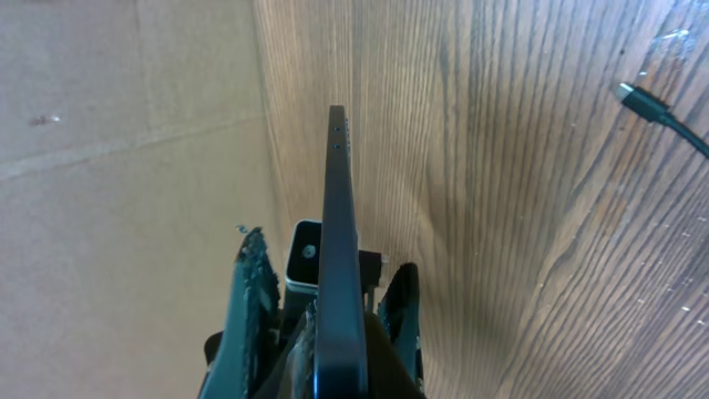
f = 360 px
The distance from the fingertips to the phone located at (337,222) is 1 inch.
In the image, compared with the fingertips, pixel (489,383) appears lower.
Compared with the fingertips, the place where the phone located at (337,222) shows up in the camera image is higher.
